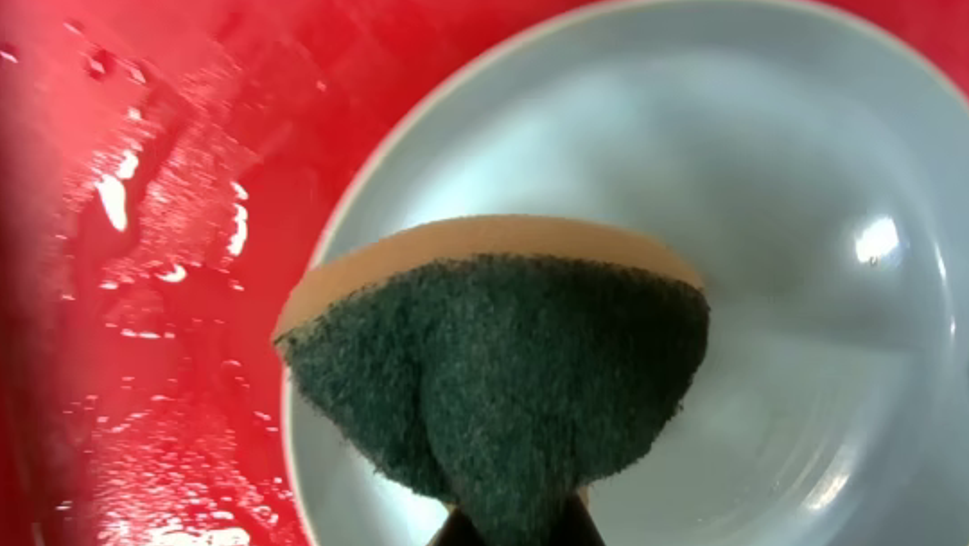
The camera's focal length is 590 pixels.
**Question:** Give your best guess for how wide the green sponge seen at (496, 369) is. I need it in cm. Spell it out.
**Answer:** Four centimetres.

